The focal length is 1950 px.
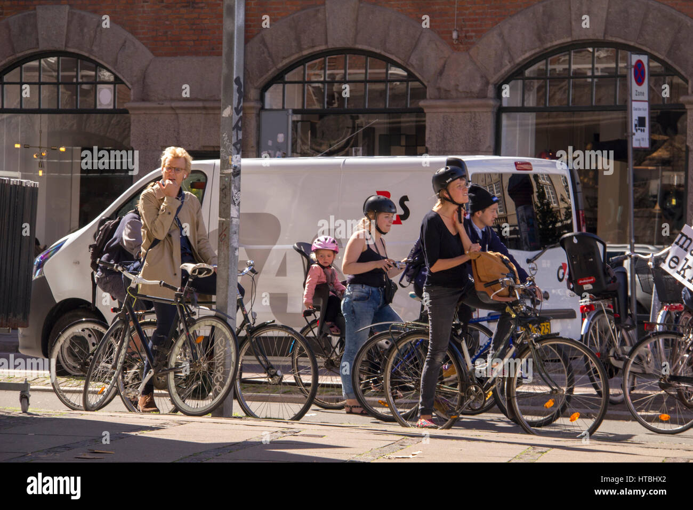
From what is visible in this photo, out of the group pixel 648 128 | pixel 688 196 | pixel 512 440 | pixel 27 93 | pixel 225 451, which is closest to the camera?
pixel 225 451

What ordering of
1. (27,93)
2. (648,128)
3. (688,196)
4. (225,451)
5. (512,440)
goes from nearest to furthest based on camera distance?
(225,451) → (512,440) → (648,128) → (688,196) → (27,93)

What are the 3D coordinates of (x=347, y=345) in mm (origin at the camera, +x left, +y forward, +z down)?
(-7, 15906, 741)

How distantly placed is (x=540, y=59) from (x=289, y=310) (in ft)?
28.9

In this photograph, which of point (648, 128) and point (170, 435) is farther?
point (648, 128)

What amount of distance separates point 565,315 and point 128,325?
17.9 ft

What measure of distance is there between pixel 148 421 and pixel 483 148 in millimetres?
14912

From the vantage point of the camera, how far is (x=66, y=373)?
16.2m

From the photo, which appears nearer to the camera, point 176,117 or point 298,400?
point 298,400

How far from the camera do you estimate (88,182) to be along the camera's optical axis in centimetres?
3128

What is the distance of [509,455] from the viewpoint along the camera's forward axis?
36.3 ft

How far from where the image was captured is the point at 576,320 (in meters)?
19.2

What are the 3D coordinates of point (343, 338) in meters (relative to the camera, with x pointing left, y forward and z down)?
(0.03, 17.12, 0.73)

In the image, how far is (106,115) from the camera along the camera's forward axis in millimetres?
31062

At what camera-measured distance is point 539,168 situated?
19.2m

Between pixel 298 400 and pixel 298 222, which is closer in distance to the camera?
pixel 298 400

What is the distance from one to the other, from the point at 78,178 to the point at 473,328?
17.7 meters

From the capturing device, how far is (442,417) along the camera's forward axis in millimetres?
13961

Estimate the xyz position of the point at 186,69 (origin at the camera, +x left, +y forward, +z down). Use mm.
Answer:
(2430, 29687, -2820)

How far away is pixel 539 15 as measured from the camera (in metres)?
26.9

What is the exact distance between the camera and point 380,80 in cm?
2867

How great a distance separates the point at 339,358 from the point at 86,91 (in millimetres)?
15300

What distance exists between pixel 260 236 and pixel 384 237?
1.48 meters
